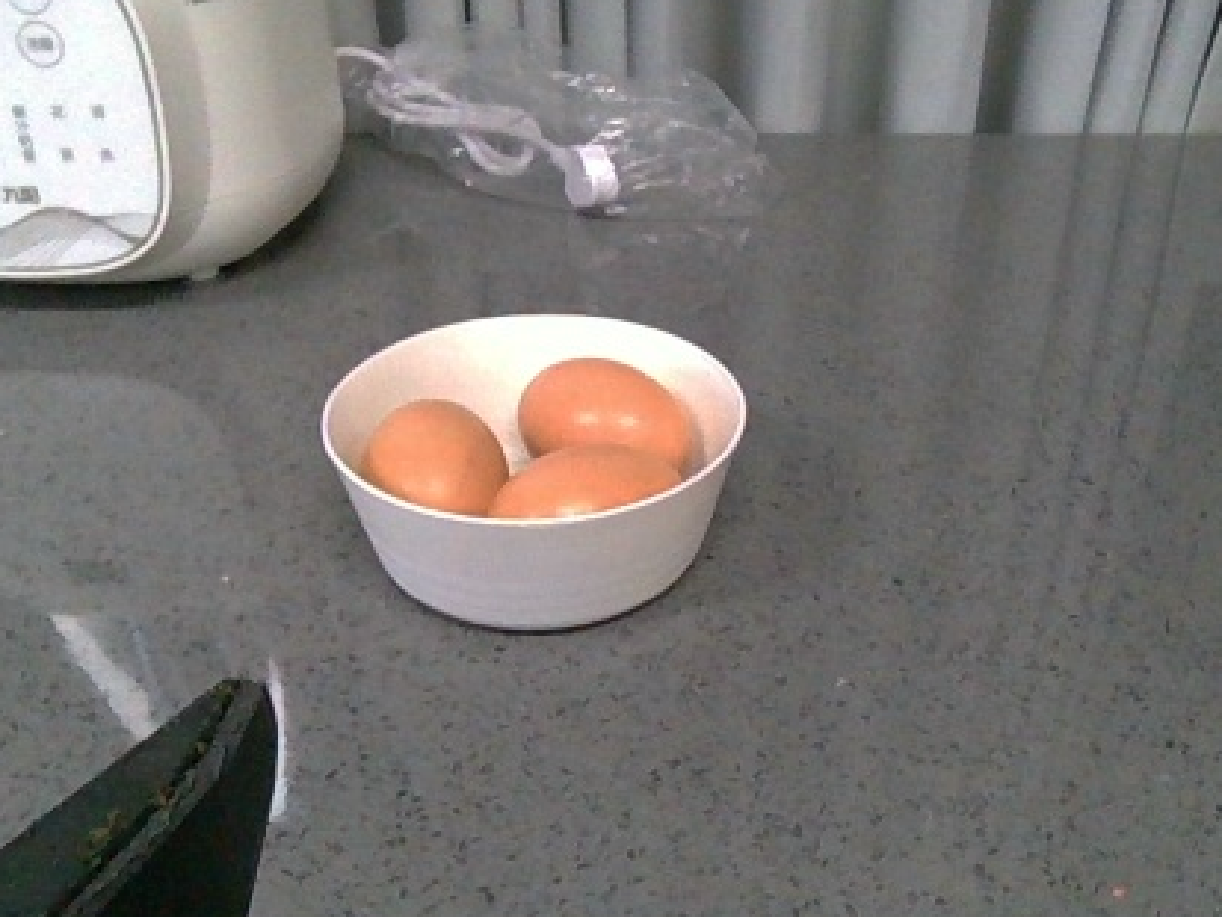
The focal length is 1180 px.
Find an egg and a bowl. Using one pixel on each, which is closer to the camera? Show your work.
Egg: pixel (590, 397), depth ≈ 35.2 cm
Bowl: pixel (519, 575), depth ≈ 29.7 cm
Depths: 29.7 < 35.2
Answer: bowl
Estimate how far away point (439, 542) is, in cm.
29.5
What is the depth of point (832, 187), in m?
0.64
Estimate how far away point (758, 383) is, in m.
0.45
